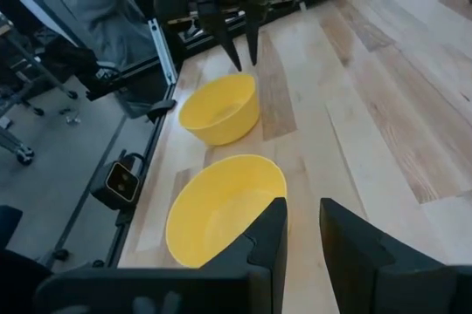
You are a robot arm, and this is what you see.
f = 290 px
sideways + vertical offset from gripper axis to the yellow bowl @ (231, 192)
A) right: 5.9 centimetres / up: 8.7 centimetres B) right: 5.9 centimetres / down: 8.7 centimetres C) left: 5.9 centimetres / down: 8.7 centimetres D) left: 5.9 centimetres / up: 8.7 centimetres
C) left: 5.9 centimetres / down: 8.7 centimetres

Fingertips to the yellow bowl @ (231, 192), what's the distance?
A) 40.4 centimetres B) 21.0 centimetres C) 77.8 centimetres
B) 21.0 centimetres

